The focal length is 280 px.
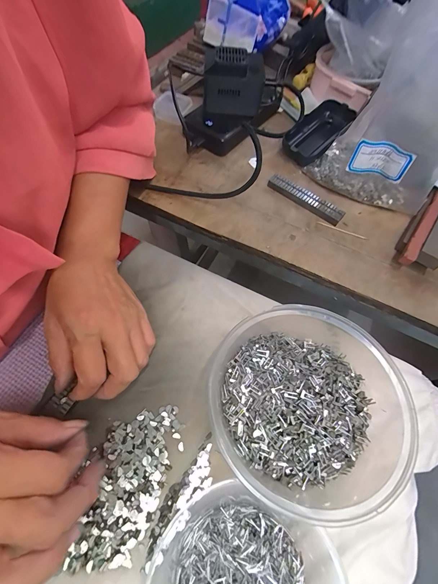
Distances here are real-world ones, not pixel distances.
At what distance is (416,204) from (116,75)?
1.138ft

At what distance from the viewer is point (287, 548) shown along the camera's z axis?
20.0cm

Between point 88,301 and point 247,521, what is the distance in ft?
0.668

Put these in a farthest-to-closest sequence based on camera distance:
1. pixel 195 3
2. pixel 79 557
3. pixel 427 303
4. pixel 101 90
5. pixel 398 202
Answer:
pixel 195 3 > pixel 398 202 > pixel 427 303 > pixel 101 90 > pixel 79 557

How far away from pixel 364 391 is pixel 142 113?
326mm

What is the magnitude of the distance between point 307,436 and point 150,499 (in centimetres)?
13.0

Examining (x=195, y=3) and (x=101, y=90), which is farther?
(x=195, y=3)

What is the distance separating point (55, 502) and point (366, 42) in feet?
1.870

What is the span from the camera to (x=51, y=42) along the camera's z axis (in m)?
0.180

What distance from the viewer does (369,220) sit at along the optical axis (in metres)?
0.336

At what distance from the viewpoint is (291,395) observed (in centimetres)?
20.9

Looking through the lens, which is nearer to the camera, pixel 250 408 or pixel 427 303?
pixel 250 408

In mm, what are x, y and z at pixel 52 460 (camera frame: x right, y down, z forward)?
(-103, 104, 172)

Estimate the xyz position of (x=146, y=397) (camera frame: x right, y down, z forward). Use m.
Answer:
(-0.065, 0.095, 0.250)

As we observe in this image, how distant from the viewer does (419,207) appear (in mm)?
335

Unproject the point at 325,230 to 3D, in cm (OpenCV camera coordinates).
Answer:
(12.4, -7.1, 32.4)

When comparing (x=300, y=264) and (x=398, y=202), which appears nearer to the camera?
(x=300, y=264)

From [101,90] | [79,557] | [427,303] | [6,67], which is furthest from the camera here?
[427,303]

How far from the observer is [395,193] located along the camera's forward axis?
13.61 inches

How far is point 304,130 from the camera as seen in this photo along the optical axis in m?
0.387

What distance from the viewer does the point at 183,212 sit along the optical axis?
0.323 m

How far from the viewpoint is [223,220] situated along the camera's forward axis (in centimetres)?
32.3

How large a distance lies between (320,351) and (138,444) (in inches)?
6.78
